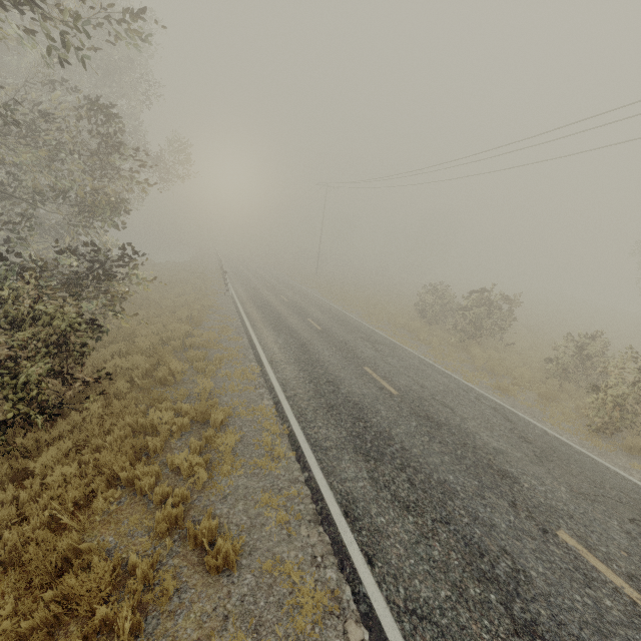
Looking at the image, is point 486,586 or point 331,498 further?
point 331,498

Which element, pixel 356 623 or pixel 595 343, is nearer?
pixel 356 623

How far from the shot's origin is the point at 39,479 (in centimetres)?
579

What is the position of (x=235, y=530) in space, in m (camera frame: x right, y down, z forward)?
(-1.36, 3.37, 5.15)

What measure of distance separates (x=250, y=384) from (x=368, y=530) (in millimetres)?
6152

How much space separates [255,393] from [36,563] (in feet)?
19.8

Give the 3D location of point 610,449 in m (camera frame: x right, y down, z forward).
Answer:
(8.00, 3.55, 8.84)

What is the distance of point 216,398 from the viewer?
9328 millimetres

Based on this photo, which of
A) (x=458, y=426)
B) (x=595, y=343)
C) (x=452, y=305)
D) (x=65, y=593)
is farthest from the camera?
(x=452, y=305)

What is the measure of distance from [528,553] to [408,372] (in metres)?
7.47

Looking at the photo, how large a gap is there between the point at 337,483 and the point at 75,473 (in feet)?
16.4

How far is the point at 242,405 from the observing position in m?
9.02

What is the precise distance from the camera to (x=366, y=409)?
912cm

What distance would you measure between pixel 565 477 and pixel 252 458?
6.94 m

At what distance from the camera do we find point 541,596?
4.46 meters

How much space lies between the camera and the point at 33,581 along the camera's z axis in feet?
13.8

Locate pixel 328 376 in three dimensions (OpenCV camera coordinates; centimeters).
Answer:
(26, 193, 1114)

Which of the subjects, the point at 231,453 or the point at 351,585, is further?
the point at 231,453

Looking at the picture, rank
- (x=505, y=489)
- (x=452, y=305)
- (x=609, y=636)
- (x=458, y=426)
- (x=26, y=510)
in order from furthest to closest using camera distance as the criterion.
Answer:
(x=452, y=305)
(x=458, y=426)
(x=505, y=489)
(x=26, y=510)
(x=609, y=636)

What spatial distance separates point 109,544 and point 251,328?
11784mm

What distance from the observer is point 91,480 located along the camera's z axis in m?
5.80

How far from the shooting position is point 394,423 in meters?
8.53

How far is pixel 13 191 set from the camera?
10.2 metres
